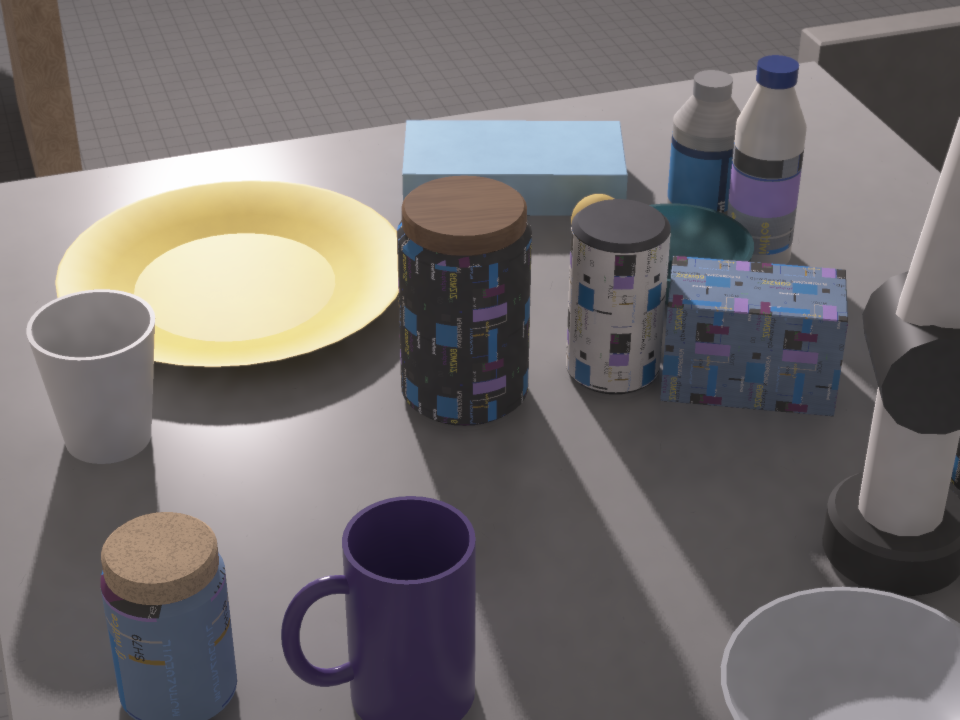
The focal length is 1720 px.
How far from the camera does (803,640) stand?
97.7cm

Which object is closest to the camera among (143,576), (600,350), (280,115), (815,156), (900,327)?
(143,576)

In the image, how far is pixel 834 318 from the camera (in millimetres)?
1127

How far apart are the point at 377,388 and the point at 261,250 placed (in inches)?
7.93

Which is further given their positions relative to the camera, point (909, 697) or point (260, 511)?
point (260, 511)

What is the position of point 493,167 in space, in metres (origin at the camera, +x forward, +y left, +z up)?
(1.376, -0.011, 0.154)

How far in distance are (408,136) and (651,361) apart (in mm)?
349

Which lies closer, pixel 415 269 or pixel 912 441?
pixel 912 441

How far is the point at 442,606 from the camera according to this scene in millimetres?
884

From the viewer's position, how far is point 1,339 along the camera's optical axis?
1243 millimetres

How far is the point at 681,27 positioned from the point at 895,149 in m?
1.918

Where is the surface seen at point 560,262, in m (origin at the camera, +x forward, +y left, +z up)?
(1.331, -0.062, 0.075)

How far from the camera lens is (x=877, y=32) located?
2.656 m

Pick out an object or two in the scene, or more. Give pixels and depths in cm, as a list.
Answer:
- box (754,335): 114.1 cm
- can (617,295): 113.9 cm

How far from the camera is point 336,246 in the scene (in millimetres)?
1334

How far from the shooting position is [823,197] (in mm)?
1415

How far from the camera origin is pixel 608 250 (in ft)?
3.676

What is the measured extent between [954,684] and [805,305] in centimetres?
29.1
